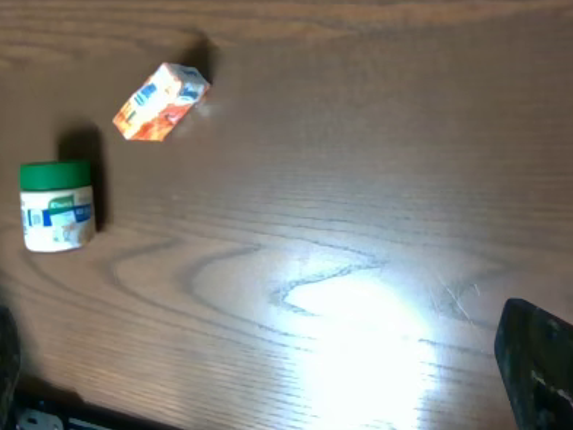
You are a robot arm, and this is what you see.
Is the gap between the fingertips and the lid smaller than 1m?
yes
